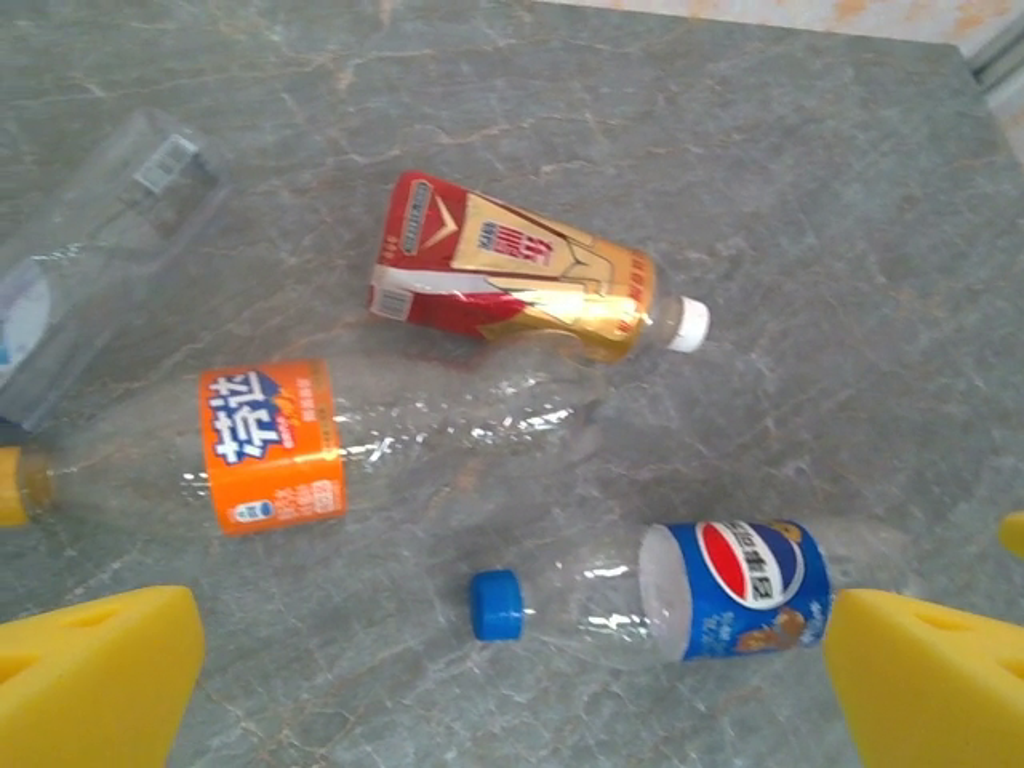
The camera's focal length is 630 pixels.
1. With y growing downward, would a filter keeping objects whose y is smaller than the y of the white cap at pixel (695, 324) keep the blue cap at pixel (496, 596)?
no
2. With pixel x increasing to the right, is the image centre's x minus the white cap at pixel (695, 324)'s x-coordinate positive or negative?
negative
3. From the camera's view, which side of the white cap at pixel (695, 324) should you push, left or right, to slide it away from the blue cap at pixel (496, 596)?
left
